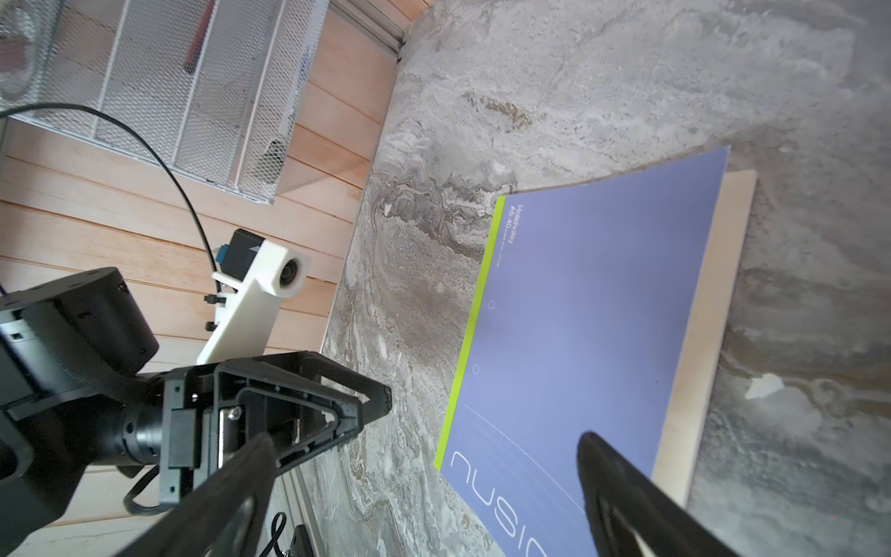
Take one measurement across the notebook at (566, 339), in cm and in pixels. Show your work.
Real size ≈ 15.4 cm
Edge pixels: (469, 318), (713, 373)
Apparent size = √((713 - 469)² + (373 - 318)²) = 250 px
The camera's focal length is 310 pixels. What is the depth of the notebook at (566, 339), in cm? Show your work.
Depth = focal length · real size / apparent size = 310 · 15.4 / 250 = 19.1 cm
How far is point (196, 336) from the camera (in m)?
0.486
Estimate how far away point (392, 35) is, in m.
0.584
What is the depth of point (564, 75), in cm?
23.8
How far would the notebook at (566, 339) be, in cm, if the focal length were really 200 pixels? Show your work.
Depth = focal length · real size / apparent size = 200 · 15.4 / 250 = 12.3 cm
